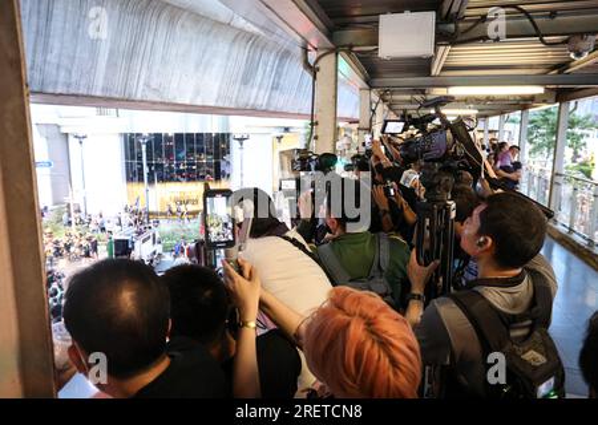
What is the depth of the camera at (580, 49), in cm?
333.4
